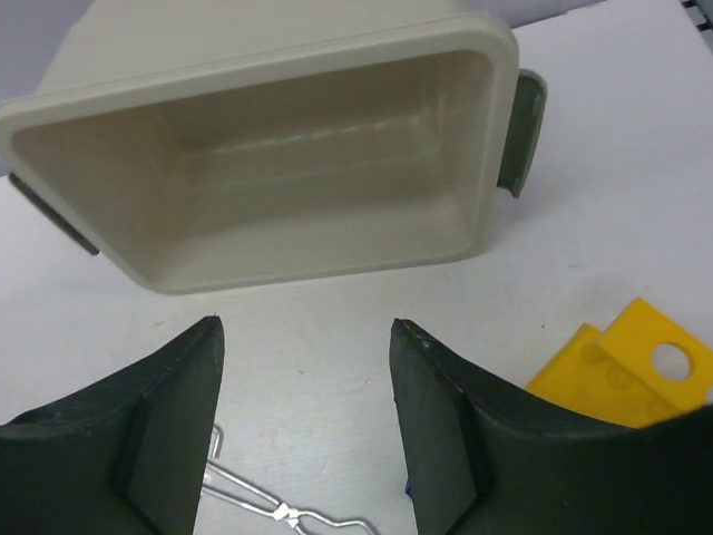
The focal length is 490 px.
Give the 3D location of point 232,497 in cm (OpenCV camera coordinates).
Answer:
(-9.6, 17.7, 36.4)

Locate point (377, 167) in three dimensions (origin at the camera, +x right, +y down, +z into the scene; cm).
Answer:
(1.8, -9.1, 44.3)

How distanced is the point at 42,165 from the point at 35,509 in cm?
29.1

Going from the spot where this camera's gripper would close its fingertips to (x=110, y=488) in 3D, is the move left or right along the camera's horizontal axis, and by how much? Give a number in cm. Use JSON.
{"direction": "left", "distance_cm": 1.8}

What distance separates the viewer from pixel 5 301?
0.440m

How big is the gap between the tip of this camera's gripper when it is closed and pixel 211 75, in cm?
14.7

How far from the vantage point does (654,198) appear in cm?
41.2

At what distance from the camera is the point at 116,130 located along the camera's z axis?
0.360 metres

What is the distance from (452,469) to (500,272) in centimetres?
33.5

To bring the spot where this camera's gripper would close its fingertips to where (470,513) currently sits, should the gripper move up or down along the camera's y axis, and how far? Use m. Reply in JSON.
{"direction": "down", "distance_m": 0.020}

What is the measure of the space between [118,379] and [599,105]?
0.470 m

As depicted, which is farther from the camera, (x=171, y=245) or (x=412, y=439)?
(x=171, y=245)

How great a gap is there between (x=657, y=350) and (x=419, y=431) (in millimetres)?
244

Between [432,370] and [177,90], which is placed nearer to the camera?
[432,370]

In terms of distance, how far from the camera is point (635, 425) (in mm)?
342

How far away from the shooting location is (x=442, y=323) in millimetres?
394

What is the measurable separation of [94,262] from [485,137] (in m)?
0.369

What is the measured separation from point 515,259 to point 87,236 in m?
0.333

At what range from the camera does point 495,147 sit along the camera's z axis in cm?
29.2

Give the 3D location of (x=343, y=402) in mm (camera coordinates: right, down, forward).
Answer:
(-11, 106, 381)

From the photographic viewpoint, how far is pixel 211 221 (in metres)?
0.439

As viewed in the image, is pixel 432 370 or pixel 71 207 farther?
pixel 71 207

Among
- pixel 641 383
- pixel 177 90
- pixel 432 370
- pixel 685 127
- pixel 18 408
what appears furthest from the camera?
pixel 685 127

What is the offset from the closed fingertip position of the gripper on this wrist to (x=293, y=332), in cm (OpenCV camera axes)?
(-3.7, 3.7, 25.5)

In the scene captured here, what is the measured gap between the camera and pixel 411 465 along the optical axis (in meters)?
0.118

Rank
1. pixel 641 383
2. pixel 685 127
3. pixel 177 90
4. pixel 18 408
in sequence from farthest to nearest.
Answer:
1. pixel 685 127
2. pixel 18 408
3. pixel 641 383
4. pixel 177 90

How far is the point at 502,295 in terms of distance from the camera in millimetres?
397
